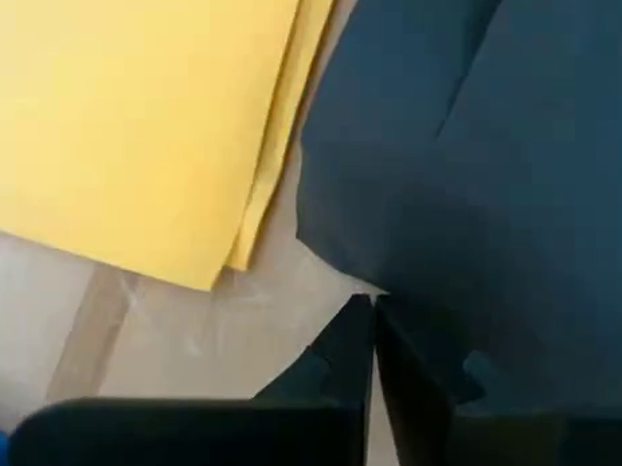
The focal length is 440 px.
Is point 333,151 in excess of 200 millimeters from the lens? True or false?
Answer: False.
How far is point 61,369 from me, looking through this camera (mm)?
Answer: 118
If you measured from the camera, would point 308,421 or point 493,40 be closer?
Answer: point 308,421
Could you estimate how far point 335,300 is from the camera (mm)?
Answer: 106
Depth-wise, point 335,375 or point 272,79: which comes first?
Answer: point 335,375
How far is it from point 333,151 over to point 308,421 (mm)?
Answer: 83
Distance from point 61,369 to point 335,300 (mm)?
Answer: 78
